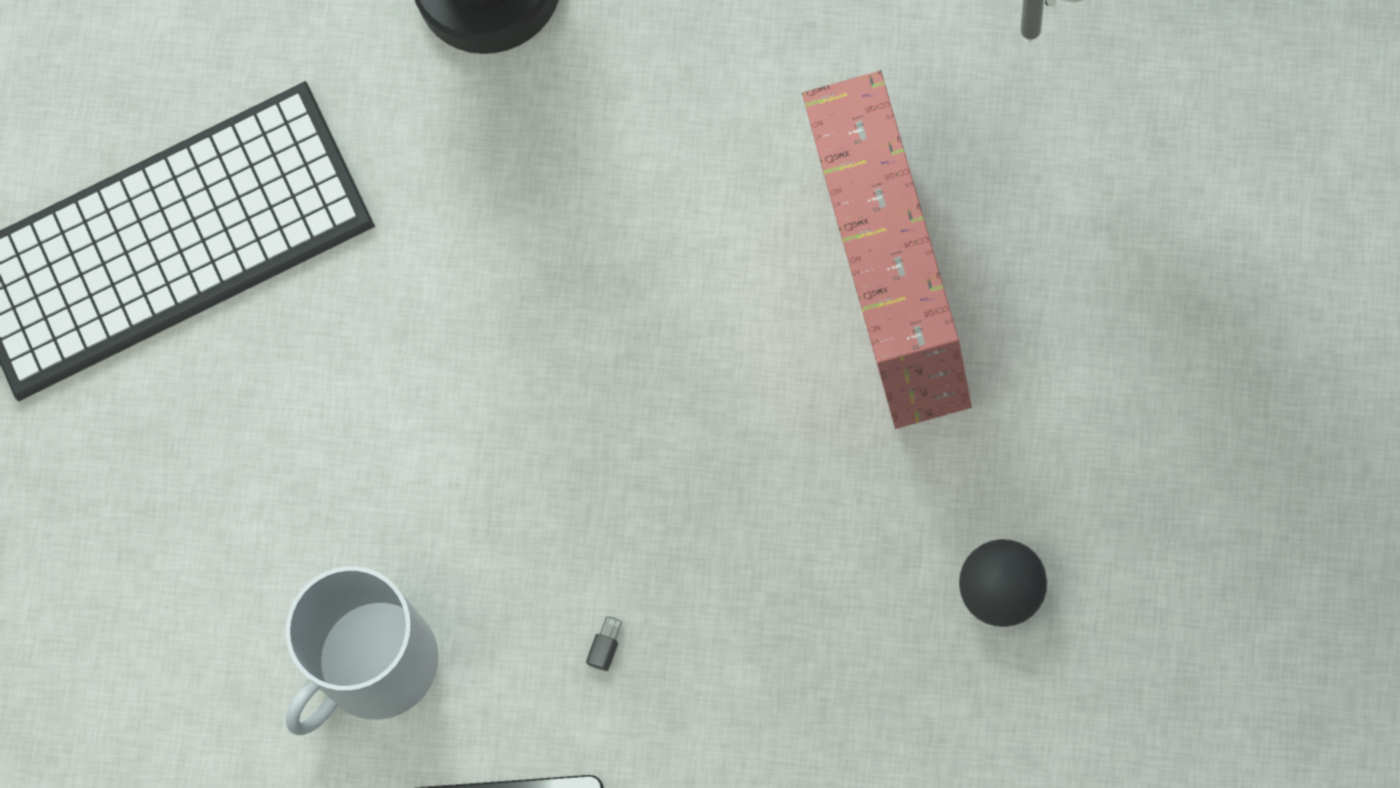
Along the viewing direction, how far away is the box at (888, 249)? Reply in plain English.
I'd say 2.56 meters.
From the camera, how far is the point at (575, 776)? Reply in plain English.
It's about 2.64 meters away.
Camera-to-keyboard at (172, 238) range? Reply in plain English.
2.79 meters, roughly.
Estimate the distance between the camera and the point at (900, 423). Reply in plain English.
About 2.68 meters from the camera.
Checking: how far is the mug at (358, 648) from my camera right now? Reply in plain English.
2.69 meters or so.
